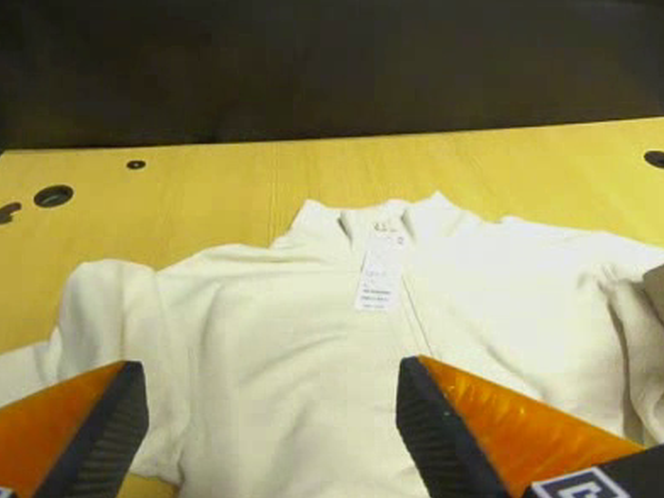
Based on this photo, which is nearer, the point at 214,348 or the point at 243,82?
the point at 214,348

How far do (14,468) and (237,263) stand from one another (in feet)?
1.417

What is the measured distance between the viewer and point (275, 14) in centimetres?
55.9

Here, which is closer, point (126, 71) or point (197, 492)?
point (197, 492)

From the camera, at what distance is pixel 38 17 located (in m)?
0.512

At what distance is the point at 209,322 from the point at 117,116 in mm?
395

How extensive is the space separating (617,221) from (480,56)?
0.295 meters

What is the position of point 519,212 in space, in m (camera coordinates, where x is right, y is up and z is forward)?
(0.221, 0.040, 0.615)

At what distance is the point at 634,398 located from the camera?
0.371 metres

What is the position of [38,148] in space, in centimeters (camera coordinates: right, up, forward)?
(-44.2, 15.6, 71.9)

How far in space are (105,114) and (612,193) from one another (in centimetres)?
68.7

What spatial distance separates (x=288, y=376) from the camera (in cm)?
41.9

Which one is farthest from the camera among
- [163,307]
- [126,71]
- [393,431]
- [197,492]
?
[126,71]

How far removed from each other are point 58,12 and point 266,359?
1.607 feet

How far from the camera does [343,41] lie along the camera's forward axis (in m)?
0.604

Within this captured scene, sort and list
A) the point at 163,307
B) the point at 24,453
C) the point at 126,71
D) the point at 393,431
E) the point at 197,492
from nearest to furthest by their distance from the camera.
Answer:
the point at 24,453, the point at 197,492, the point at 393,431, the point at 163,307, the point at 126,71

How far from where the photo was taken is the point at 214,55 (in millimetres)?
599

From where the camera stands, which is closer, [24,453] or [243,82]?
[24,453]

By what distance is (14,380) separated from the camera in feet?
1.304

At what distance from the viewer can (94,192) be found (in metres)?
0.655

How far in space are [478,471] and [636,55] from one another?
0.789m

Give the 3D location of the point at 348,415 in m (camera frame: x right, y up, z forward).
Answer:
(0.015, -0.142, 0.389)

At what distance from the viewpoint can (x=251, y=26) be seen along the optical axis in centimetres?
56.9
